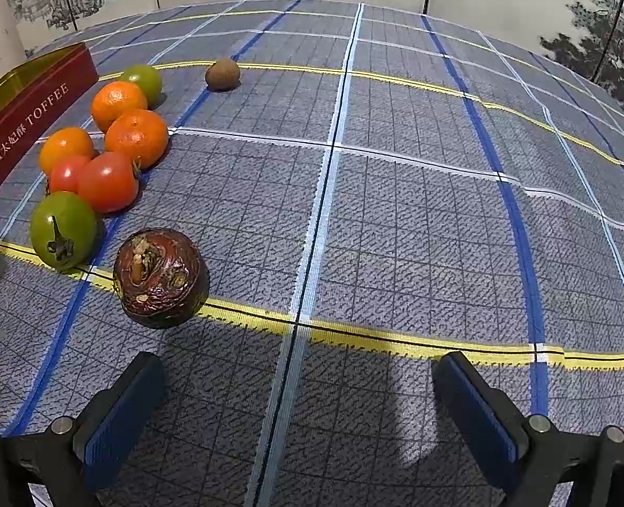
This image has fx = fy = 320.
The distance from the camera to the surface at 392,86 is 23.3 cm.
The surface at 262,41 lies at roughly 29.0 cm from the camera.
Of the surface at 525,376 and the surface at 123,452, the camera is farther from the surface at 525,376.
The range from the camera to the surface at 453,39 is 34.7 cm.
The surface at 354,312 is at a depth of 12.5 cm.
